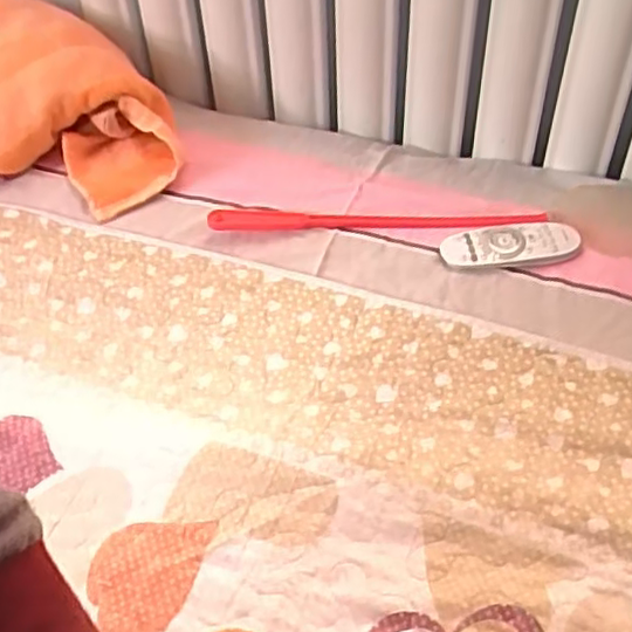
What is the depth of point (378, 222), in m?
0.741
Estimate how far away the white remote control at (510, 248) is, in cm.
71.6
